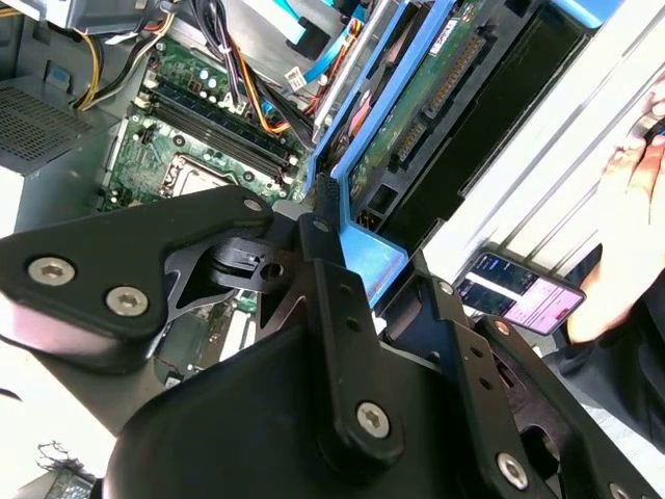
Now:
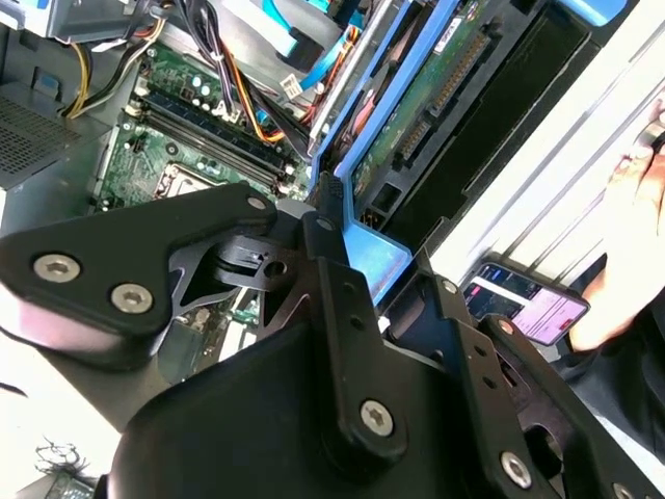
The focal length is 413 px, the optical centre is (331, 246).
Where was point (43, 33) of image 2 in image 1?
[63, 24]
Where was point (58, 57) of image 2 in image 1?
[70, 51]
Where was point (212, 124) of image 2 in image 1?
[218, 116]
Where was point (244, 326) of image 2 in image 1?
[248, 316]
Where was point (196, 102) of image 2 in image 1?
[203, 94]
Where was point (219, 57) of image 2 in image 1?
[227, 50]
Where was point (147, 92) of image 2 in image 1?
[155, 84]
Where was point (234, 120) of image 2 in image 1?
[240, 111]
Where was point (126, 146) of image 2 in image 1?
[135, 137]
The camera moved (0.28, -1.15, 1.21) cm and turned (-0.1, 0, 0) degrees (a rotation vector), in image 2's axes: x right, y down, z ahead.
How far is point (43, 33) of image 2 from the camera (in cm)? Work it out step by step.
Same point in image 1: (63, 24)
Lens distortion: small
Corrected for the turn = (63, 24) rotated by (0.1, 0, 0) degrees = (63, 23)
Shift in x = 63 - 43 = 20 px
Pixels from centre = 63 - 331 = -268 px
Depth = (focal length * move right - pixels from centre * move ahead) / shift = (413 * 0.28 - (-268) * 1.21) / 20 = (115.64 - (-324.28)) / 20 = 439.92 / 20 = 22.0 cm
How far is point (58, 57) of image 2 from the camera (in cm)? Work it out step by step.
Same point in image 1: (70, 51)
Lens distortion: small
Corrected for the turn = (70, 51) rotated by (0.1, 0, 0) degrees = (70, 50)
Shift in x = 70 - 58 = 12 px
Pixels from centre = 70 - 331 = -261 px
Depth = (focal length * move right - pixels from centre * move ahead) / shift = (413 * 0.28 - (-261) * 1.21) / 12 = (115.64 - (-315.81)) / 12 = 431.45 / 12 = 36.0 cm
